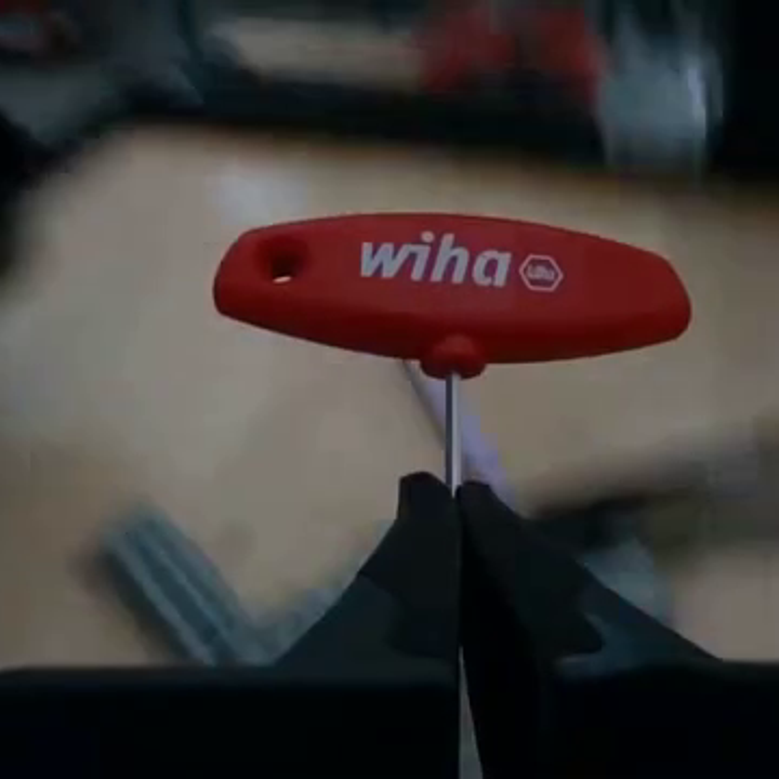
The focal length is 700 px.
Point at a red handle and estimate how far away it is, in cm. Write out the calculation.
Position in the image: (332, 275)
Opposite edges: (215, 295), (687, 295)
Apparent size = 687 - 215 = 472 px
Actual size: about 7.8 cm
Depth = focal length * actual size / apparent size = 700 * 7.8 / 472 = 11.6 cm
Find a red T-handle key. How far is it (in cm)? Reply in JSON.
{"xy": [455, 293], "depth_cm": 11.3}
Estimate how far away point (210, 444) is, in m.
0.25
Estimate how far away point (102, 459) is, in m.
0.24
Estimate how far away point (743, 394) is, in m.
0.26
